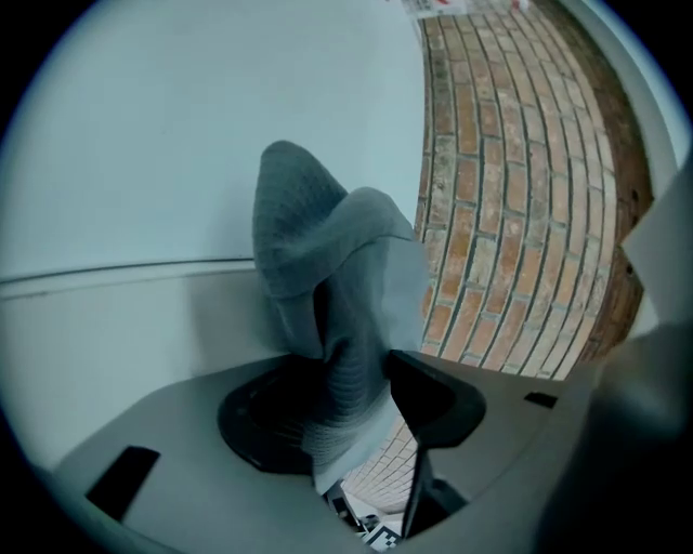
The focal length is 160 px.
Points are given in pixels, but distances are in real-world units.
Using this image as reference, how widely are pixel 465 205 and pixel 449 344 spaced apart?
359 millimetres

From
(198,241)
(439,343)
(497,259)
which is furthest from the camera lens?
(439,343)

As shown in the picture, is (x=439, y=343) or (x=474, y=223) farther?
(x=439, y=343)

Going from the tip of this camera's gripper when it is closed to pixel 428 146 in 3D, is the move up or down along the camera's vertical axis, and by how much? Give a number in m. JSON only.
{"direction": "up", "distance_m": 0.381}

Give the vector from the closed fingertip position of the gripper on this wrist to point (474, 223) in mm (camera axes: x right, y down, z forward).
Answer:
(279, -173, 203)

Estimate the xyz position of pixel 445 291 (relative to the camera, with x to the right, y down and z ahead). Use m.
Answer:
(0.240, 0.042, 0.375)

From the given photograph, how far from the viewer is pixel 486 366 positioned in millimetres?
329

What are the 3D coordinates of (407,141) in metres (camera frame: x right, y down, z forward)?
(0.090, -0.208, 0.203)

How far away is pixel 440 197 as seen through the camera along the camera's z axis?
0.343 metres

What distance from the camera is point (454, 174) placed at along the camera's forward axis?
12.35 inches

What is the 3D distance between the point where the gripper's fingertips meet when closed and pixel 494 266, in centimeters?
38.4

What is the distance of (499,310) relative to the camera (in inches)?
12.04

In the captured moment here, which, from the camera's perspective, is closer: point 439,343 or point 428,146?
point 428,146

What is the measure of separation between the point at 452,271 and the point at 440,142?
12.91 inches

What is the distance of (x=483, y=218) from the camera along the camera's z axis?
0.300m

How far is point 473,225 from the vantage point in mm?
315

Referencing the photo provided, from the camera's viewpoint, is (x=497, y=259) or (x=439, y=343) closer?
(x=497, y=259)

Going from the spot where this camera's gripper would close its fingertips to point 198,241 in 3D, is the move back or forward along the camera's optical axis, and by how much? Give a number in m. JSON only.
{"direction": "back", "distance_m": 0.055}

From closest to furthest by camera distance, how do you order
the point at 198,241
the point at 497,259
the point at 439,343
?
1. the point at 198,241
2. the point at 497,259
3. the point at 439,343

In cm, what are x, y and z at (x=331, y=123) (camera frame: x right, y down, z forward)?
(-1.3, -11.2, 9.4)

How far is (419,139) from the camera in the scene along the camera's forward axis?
0.838 feet

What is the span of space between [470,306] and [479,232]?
0.180 metres

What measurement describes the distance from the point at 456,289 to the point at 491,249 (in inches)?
4.94

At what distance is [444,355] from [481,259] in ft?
0.908

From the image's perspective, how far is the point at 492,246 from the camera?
30.0cm

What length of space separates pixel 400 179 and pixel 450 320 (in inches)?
14.23

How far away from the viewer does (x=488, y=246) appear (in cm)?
30.4
